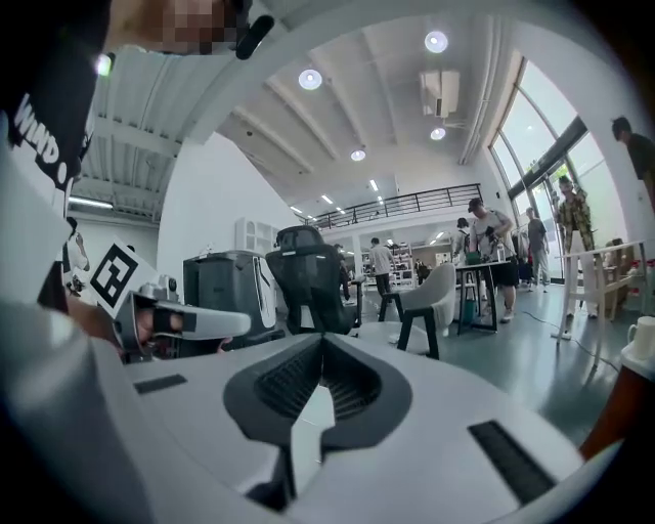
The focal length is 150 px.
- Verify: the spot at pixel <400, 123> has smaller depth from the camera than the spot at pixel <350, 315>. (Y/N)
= N
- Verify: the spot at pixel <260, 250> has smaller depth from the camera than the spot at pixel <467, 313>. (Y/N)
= N
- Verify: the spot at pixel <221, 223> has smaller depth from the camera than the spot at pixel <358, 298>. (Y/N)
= N
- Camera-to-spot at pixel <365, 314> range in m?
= 2.76
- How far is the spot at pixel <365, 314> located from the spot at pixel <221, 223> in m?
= 3.04
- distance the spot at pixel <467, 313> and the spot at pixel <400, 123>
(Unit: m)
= 5.52
